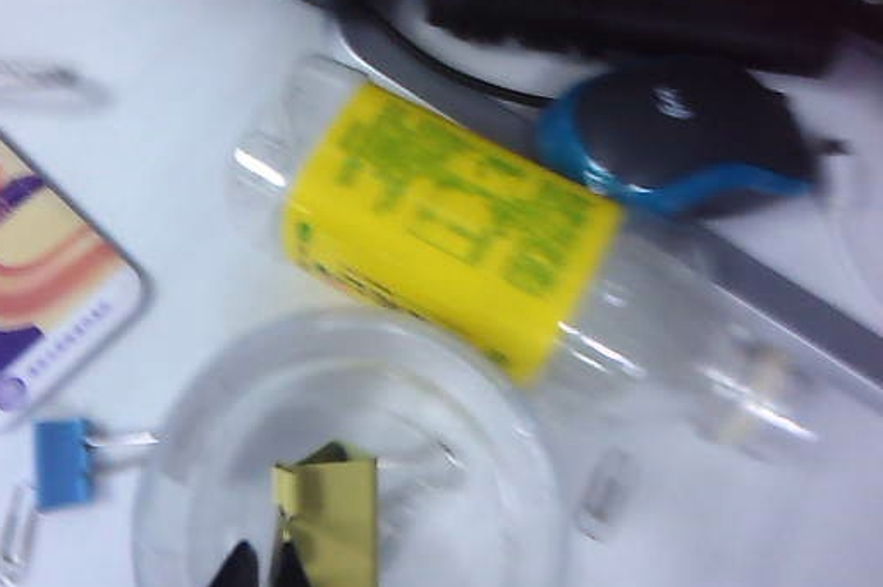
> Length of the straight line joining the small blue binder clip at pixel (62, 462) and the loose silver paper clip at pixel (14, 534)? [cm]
2.6 cm.
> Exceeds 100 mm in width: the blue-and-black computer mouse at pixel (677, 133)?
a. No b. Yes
a. No
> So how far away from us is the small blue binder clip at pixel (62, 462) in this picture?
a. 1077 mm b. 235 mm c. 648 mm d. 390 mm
b. 235 mm
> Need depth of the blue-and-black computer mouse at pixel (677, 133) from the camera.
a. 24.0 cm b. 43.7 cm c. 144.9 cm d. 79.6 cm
a. 24.0 cm
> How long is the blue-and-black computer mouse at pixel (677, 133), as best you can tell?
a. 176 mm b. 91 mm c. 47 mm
b. 91 mm
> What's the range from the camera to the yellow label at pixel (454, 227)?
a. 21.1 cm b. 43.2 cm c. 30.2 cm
a. 21.1 cm
